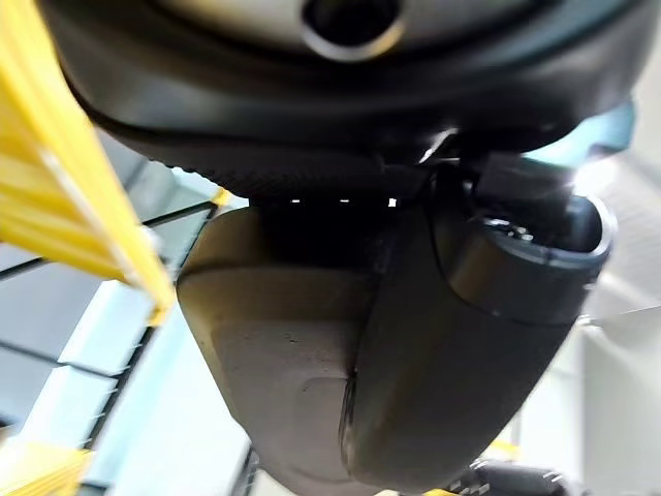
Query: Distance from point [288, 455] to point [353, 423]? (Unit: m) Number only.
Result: 0.054
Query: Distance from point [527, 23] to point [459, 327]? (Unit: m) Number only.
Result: 0.047
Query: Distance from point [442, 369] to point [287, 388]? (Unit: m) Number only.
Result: 0.063
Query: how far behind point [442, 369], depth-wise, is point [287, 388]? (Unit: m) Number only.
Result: 0.043
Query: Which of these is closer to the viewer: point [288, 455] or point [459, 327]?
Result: point [459, 327]
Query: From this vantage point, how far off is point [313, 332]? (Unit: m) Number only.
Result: 0.096
